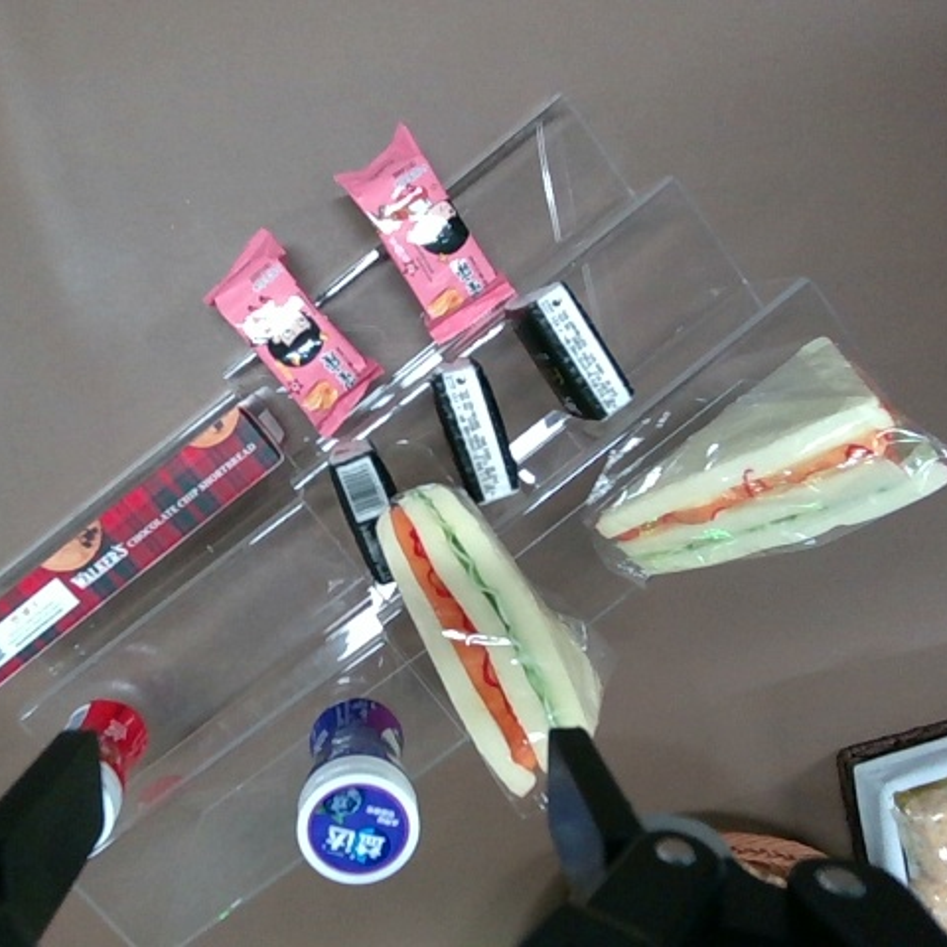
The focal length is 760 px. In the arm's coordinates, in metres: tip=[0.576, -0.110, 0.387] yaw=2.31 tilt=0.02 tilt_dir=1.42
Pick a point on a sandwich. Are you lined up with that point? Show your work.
Sandwich: pixel (801, 458)
Going straight down, the gripper lands at: (358, 508)
Error right in the image ≈ 0.189 m
Error up in the image ≈ 0.034 m
Image right, in the arm's axes = (cos(yaw), sin(yaw)) = (cos(2.31), sin(2.31)) = (-0.674, 0.739)
Image up, in the arm's axes = (-sin(yaw), cos(yaw)) = (-0.739, -0.674)
Move = error right * image right + error up * image up = 0.189 * (-0.674, 0.739) + 0.034 * (-0.739, -0.674) = (-0.153, 0.117) m
Goal = tip + move = (0.576, -0.110) + (-0.153, 0.117) = (0.423, 0.007) m
Length of the move = sqrt((-0.153)^2 + 0.117^2) = 0.193 m
Lined up (within 0.02 m)? 0.193 >= 0.02, so no
